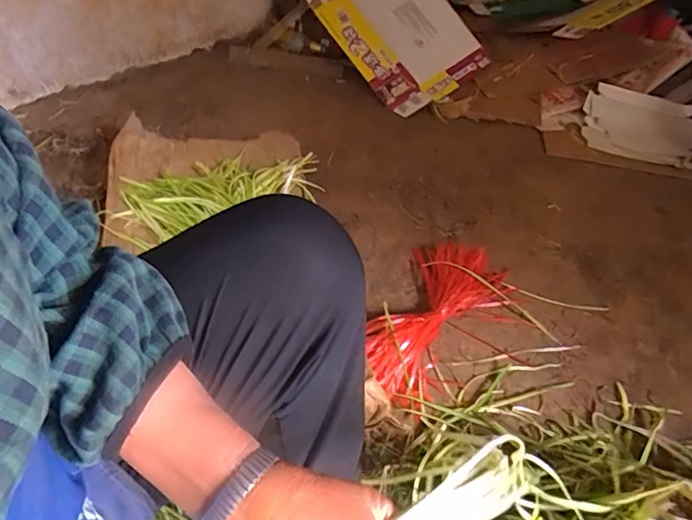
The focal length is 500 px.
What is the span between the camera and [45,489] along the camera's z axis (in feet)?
0.89

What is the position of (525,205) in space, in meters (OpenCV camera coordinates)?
(0.469, -0.143, 1.299)

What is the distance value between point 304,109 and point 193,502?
1333 mm

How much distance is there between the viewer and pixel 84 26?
4.505 feet

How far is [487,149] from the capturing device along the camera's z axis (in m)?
1.48

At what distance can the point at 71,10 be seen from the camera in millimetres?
1343

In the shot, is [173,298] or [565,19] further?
[565,19]

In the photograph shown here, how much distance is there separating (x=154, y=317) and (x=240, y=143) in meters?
0.79

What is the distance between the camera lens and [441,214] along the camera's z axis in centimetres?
117.4

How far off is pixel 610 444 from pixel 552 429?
8.1 cm

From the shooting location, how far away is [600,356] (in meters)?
0.89

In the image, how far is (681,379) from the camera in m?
0.87

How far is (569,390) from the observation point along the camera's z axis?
83.6cm

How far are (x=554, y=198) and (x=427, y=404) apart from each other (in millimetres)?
812

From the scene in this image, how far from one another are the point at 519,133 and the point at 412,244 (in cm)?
68.9

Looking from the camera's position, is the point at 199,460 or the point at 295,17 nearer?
the point at 199,460

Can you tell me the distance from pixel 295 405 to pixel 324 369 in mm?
40

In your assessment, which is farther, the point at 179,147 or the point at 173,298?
the point at 179,147

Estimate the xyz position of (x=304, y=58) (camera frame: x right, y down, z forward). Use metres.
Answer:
(-0.143, -0.698, 1.717)

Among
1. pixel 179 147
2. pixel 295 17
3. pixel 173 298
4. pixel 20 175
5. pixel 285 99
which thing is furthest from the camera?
pixel 295 17

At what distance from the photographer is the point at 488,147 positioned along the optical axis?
1480 mm

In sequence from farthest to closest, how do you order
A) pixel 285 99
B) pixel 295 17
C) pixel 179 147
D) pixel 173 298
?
pixel 295 17, pixel 285 99, pixel 179 147, pixel 173 298

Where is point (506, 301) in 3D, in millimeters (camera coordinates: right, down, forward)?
(310, 80, 956)
